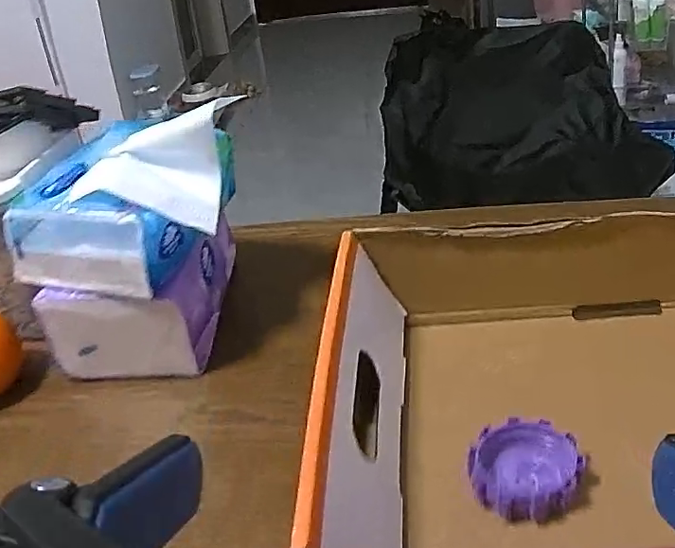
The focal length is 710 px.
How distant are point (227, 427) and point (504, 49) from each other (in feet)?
4.096

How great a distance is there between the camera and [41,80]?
8.502 feet

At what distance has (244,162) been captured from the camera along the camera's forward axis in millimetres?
2597

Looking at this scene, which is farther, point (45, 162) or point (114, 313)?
point (45, 162)

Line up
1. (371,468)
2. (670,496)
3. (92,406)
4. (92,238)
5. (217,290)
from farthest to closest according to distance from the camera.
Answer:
(217,290)
(92,406)
(92,238)
(371,468)
(670,496)

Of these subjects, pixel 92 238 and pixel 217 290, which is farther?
pixel 217 290

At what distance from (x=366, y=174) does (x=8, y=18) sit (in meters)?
1.561

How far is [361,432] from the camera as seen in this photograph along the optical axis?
1.041ft

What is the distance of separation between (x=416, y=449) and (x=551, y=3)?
247.8 centimetres

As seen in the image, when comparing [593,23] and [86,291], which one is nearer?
[86,291]

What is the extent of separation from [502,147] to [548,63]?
208 millimetres

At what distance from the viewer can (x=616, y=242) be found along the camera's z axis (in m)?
0.398

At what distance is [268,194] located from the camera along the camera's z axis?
2.347 m

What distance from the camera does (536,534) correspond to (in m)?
0.298

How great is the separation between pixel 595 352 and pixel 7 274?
388 mm

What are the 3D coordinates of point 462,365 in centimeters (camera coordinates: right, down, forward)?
(7.1, 5.3, 40.2)

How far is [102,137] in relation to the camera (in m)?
0.453

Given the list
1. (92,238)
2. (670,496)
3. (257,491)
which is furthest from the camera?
(92,238)

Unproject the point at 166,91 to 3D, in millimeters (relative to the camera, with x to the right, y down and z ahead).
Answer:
(-806, -835, 3143)

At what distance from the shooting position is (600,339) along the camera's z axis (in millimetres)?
403

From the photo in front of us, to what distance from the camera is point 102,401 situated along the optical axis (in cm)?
42.2

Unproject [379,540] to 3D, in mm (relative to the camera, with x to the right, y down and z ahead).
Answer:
(15, 112, 283)

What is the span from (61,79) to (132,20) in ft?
1.364
